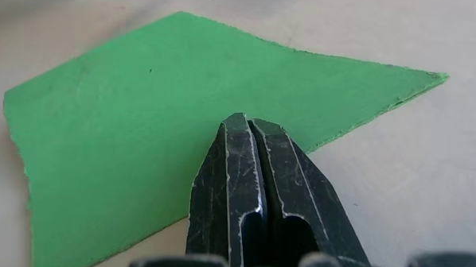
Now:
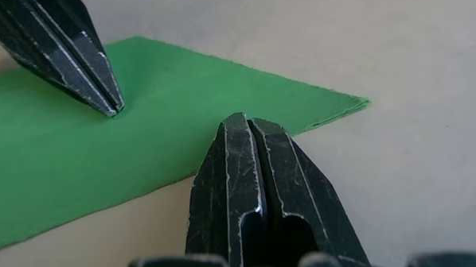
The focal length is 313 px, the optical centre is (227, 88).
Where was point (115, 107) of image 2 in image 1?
moved
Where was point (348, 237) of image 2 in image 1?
on the gripper
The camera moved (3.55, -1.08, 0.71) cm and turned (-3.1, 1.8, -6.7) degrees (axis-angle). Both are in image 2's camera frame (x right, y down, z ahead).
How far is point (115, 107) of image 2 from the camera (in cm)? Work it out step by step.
In image 1: it moved, so can't triangulate
Depth by eye ~ 11.1 cm
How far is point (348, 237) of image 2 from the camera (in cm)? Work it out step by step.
In image 1: it moves with the camera, so can't triangulate
Depth by eye ~ 5.6 cm
